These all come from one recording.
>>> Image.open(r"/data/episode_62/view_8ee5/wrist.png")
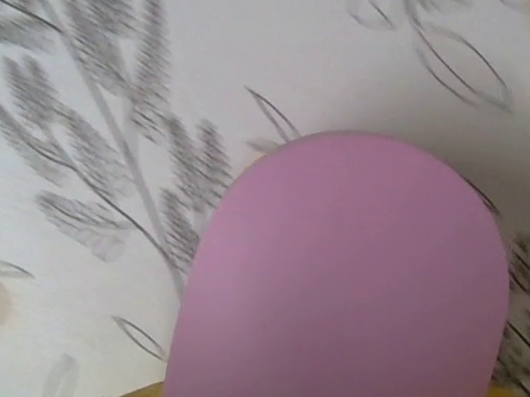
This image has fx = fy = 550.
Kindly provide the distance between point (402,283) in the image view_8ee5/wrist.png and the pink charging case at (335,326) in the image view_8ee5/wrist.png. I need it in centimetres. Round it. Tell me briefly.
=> roughly 1 cm
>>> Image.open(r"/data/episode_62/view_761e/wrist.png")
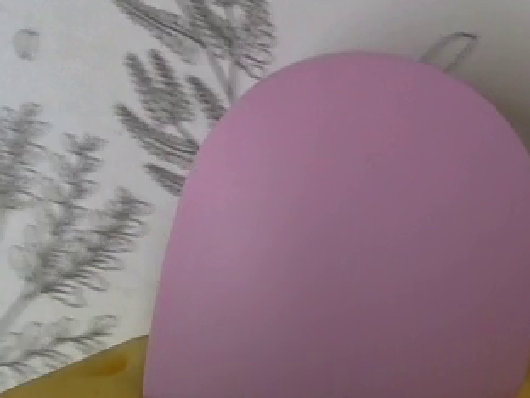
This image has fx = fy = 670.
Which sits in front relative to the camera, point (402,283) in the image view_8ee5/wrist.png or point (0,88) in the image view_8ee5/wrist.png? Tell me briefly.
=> Going with point (402,283) in the image view_8ee5/wrist.png.
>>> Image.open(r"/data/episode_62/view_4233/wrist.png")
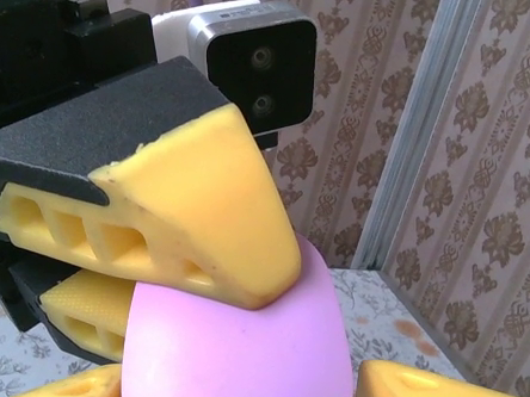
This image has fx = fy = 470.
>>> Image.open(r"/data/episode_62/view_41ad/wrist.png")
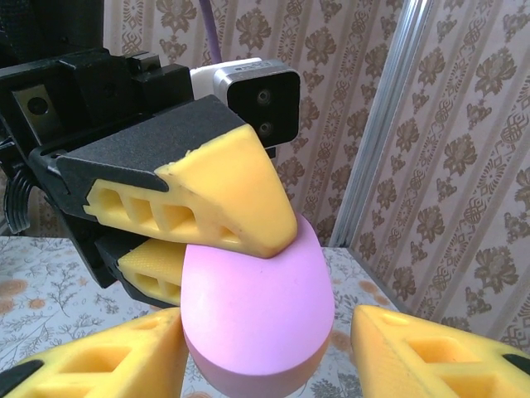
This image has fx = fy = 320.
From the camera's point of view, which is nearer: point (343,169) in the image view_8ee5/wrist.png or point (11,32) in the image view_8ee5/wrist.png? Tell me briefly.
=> Pretty sure it's point (343,169) in the image view_8ee5/wrist.png.
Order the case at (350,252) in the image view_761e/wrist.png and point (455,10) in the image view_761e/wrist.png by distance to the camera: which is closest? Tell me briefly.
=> Looks like the case at (350,252) in the image view_761e/wrist.png.
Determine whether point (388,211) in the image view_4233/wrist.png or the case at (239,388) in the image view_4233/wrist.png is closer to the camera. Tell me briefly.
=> That's the case at (239,388) in the image view_4233/wrist.png.
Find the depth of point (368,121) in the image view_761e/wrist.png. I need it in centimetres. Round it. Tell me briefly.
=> Roughly 7 cm from the viewpoint.
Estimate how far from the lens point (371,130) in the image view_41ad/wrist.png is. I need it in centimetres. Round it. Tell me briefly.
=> 74 cm or so.
